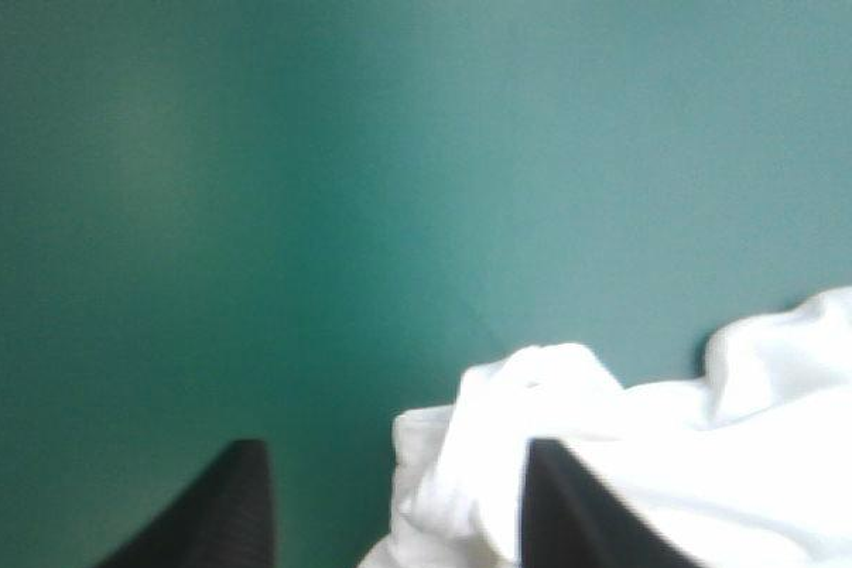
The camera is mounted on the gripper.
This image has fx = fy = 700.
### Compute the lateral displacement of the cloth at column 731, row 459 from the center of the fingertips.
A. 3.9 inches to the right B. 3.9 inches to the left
A. 3.9 inches to the right

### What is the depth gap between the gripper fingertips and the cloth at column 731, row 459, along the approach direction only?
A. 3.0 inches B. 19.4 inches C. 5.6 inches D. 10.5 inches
A. 3.0 inches

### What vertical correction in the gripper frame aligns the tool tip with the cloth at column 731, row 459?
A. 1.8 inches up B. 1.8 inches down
B. 1.8 inches down

